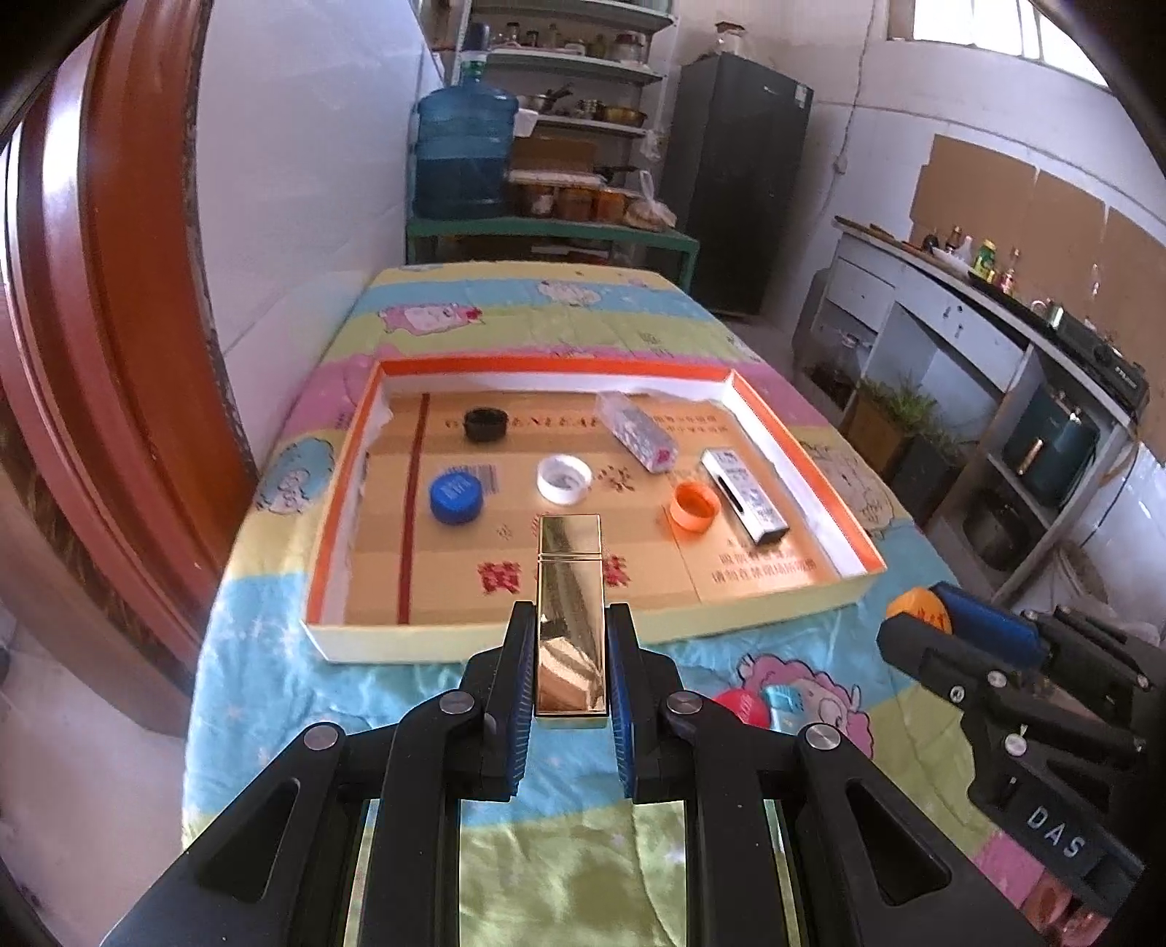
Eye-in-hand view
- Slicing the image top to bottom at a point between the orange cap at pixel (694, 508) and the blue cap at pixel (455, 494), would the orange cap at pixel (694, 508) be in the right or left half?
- right
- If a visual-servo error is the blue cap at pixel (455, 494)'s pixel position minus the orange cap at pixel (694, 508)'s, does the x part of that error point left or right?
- left
